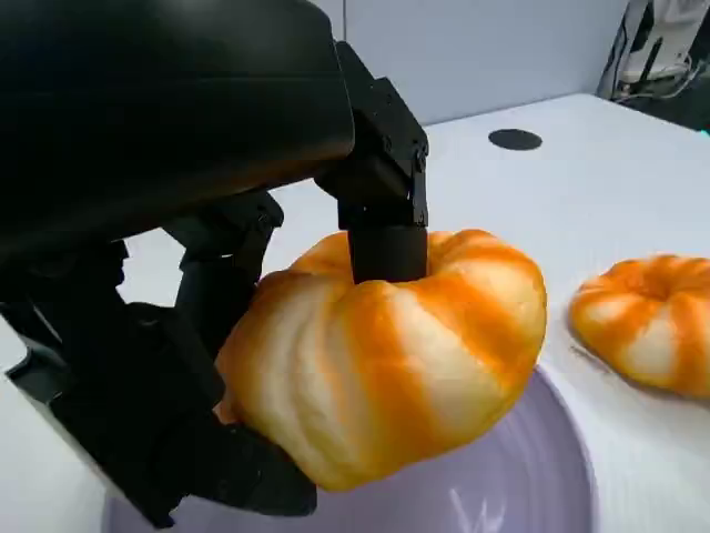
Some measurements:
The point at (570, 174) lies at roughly 391 mm from the camera.
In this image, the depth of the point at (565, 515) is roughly 171 mm.
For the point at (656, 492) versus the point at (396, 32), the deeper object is the point at (396, 32).
